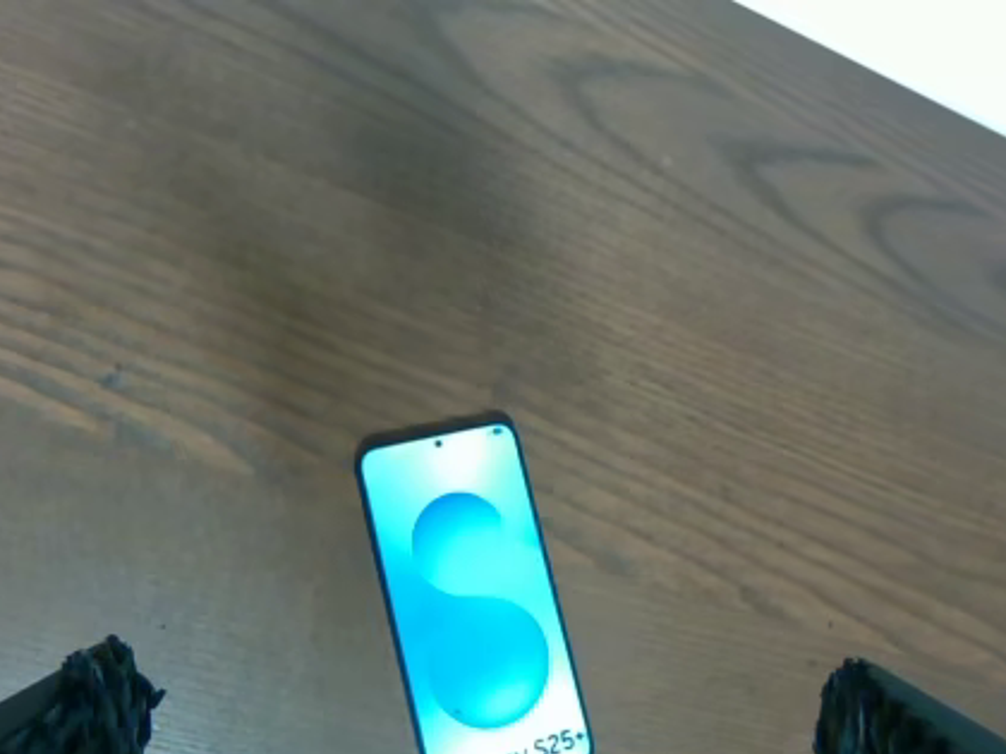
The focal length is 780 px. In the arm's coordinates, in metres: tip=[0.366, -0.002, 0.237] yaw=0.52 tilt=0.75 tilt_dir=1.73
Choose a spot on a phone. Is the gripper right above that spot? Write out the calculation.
Phone: at (473, 609)
Going straight down, the gripper lands at: (292, 641)
Error right in the picture ≈ 0.074 m
Error up in the picture ≈ 0.014 m
Picture right, in the arm's axes = (cos(yaw), sin(yaw)) = (cos(0.52), sin(0.52)) = (0.868, 0.497)
Picture up, in the arm's axes = (-sin(yaw), cos(yaw)) = (-0.497, 0.868)
Move = error right × picture right + error up × picture up = 0.074 × (0.868, 0.497) + 0.014 × (-0.497, 0.868) = (0.057, 0.049) m
Target = tip + move = (0.366, -0.002) + (0.057, 0.049) = (0.423, 0.047) m
Length of the move = √(0.057² + 0.049²) = 0.075 m
Lined up (within 0.02 m)? 0.075 ≥ 0.02, so no
